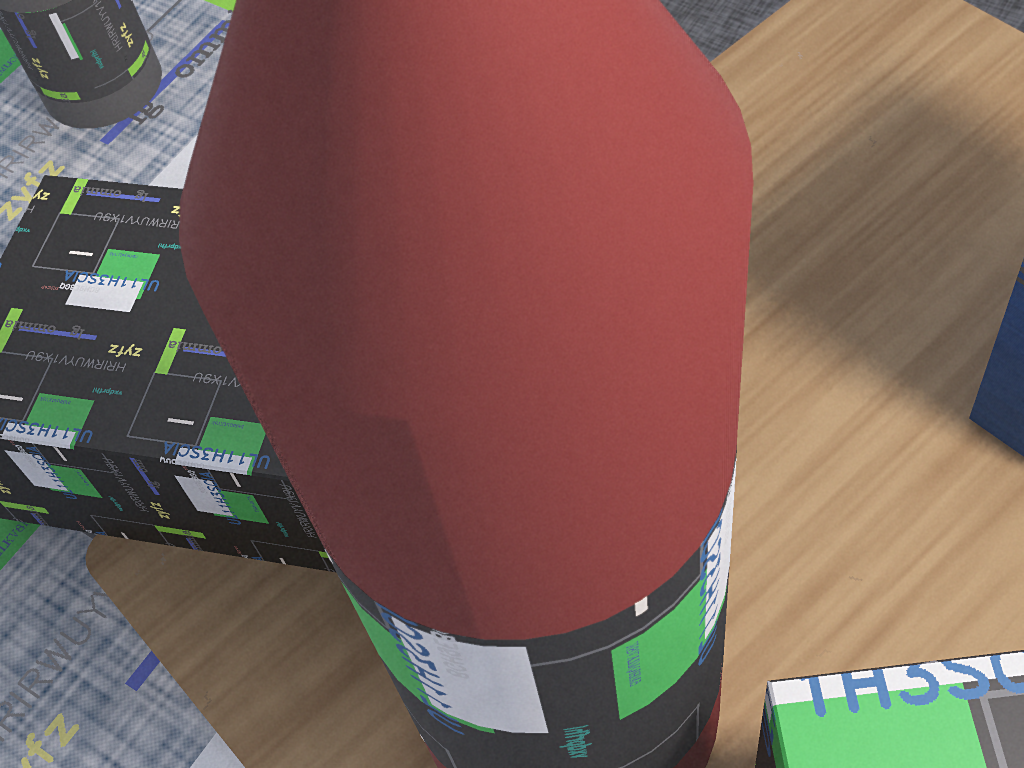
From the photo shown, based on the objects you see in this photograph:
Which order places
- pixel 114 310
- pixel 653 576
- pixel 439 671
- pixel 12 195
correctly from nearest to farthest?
pixel 653 576 → pixel 439 671 → pixel 114 310 → pixel 12 195

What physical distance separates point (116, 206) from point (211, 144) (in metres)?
0.273

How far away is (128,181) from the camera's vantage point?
1.758ft

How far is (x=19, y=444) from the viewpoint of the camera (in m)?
0.395

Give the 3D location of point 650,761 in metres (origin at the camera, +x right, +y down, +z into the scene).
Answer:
(0.034, 0.092, 0.324)

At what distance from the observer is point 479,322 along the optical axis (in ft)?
0.563

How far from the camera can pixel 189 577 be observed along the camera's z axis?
1.419ft

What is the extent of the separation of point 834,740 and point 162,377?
222 mm

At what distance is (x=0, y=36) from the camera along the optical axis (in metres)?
0.594

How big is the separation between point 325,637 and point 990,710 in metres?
0.206

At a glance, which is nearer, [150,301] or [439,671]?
[439,671]

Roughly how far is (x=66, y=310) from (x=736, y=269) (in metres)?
0.283

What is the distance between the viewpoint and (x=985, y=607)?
0.398 meters

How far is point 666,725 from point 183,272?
0.698 feet

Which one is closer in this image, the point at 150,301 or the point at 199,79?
the point at 150,301

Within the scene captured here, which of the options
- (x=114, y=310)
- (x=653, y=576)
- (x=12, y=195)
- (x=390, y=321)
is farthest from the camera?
(x=12, y=195)

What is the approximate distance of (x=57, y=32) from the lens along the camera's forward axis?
1.679 feet

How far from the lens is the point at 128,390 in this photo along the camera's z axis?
398 mm

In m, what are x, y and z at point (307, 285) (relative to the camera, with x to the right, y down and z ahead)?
(-0.027, -0.013, 0.174)

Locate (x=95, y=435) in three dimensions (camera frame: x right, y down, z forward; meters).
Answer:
(-0.123, 0.015, 0.391)

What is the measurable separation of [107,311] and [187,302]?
0.026m

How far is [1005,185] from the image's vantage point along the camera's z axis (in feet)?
1.586

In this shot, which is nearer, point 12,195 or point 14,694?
point 14,694
